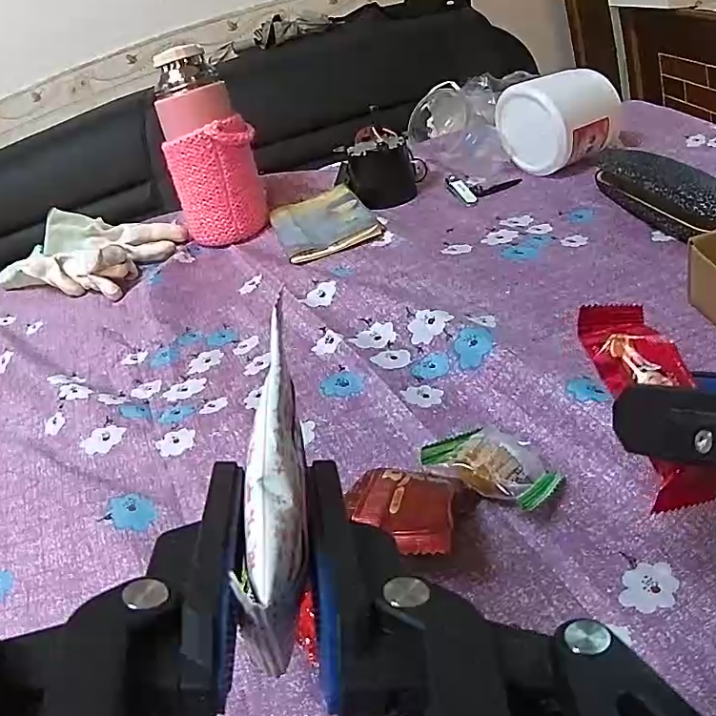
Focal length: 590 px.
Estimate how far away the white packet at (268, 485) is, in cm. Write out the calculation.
Real span ≈ 1.0 cm
Edge pixels: (244, 483), (306, 490)
Span in pixels = sqrt((306 - 244)^2 + (490 - 483)^2) = 62 px
Depth = focal length * real span / span in pixels = 590 * 1.0 / 62 = 9.5 cm
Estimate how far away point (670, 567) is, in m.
0.16
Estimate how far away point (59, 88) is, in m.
1.50
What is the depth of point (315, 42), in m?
1.41
